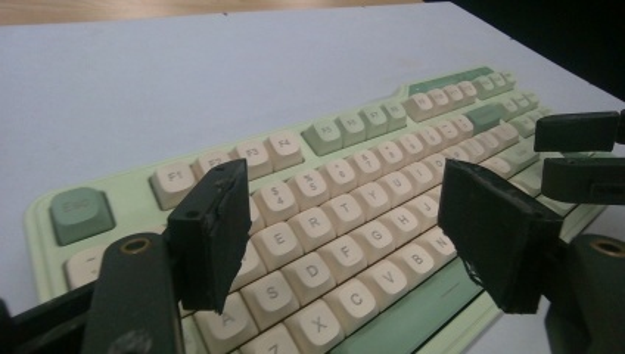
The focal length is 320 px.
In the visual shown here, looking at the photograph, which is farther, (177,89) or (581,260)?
(177,89)

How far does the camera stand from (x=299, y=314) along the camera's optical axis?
121 millimetres

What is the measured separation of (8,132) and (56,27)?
0.420ft

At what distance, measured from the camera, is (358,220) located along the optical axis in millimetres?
157

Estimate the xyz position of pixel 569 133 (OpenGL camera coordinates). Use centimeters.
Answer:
(16.1, 2.7, -19.9)

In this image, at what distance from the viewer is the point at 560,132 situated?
0.200 m

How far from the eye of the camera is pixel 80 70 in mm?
233

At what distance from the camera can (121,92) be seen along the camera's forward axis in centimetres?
22.6

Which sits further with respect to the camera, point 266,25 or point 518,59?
point 518,59

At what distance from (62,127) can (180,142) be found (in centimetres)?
6.9

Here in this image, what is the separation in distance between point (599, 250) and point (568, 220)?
0.174m

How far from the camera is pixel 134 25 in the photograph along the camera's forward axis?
28.7cm

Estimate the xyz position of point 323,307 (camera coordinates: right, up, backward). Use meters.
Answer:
(0.004, -0.050, -0.124)

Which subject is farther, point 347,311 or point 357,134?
point 357,134

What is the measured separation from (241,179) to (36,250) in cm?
9.2

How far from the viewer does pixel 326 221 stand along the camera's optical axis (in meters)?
0.149

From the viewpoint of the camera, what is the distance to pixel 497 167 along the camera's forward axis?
205 millimetres

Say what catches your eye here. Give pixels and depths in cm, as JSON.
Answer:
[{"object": "green spacebar", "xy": [401, 316], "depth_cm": 13.1}]
